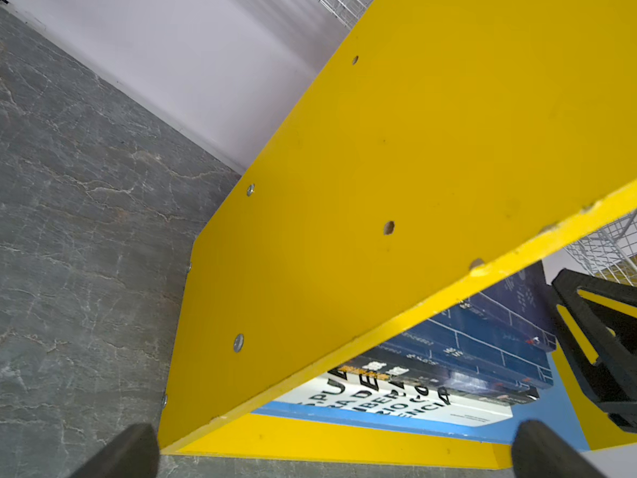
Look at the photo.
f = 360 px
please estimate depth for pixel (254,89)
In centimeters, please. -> The camera is separated from pixel (254,89) by 47.6 cm.
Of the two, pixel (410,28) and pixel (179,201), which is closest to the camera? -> Between pixel (410,28) and pixel (179,201), the one closer to the camera is pixel (410,28).
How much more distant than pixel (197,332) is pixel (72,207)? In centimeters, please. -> Pixel (72,207) is more remote from the camera than pixel (197,332) by 4.7 cm.
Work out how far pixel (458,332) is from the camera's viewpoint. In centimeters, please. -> The estimated depth of pixel (458,332) from the camera is 20.0 cm.
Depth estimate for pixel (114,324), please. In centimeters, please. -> The picture puts pixel (114,324) at a depth of 32.5 cm.
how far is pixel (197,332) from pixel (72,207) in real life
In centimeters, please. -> The real-world distance between pixel (72,207) and pixel (197,332) is approximately 17.4 cm.
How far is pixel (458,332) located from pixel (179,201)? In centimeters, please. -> Measured in 3D, the distance from pixel (458,332) to pixel (179,201) is 34.8 cm.
